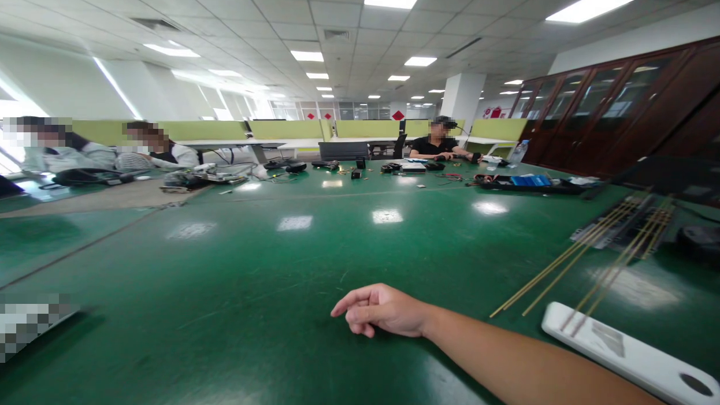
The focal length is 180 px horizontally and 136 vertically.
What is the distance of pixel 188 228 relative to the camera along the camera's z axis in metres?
0.618

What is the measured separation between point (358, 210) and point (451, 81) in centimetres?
632.7

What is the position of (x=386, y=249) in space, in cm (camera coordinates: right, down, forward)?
(6.8, 16.2, 45.5)

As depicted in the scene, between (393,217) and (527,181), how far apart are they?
737mm

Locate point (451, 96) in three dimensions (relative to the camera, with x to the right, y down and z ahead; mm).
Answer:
(2629, -4018, 4951)

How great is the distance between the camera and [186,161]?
183.1 centimetres

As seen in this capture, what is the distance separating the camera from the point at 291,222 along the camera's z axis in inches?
24.00

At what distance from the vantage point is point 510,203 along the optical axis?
654 millimetres

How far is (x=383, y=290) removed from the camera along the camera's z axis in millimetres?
271

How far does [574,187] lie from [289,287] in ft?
4.078

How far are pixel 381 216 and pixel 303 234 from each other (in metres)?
0.262

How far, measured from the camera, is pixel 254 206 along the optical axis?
758 mm

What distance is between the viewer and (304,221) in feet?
2.010

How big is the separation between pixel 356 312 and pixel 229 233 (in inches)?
20.65

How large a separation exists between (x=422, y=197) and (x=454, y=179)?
1.177ft

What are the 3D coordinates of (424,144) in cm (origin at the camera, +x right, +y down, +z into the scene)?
(64.9, -76.5, 175.2)

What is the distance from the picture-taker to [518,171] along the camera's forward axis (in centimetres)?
113.3

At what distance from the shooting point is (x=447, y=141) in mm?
1619
